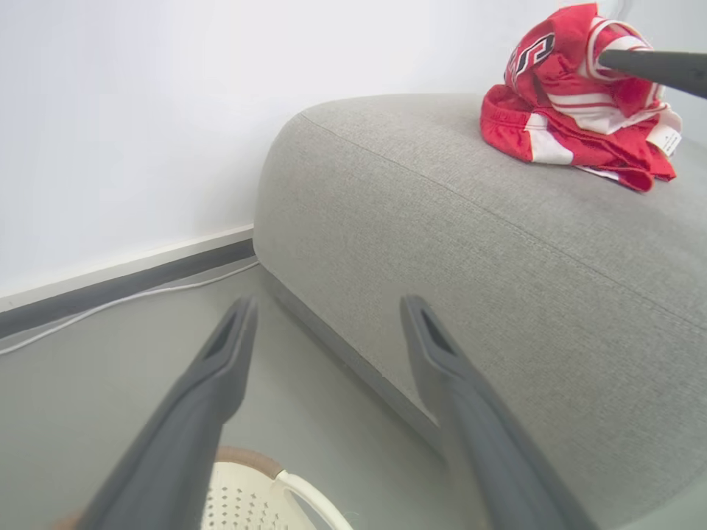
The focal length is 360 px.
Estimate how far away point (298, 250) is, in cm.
46.3
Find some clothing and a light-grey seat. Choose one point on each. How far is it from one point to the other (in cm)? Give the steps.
Clothing: pixel (571, 110), depth ≈ 33.2 cm
Light-grey seat: pixel (490, 242), depth ≈ 29.8 cm
Difference across the image ≈ 15.9 cm
Depth difference = 33.2 − 29.8 = 3.4 cm
Straight-line distance = √(difference across the image² + depth difference²) = √(15.9² + 3.4²) = 16.3 cm
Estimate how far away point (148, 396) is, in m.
0.463
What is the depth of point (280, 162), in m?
0.453
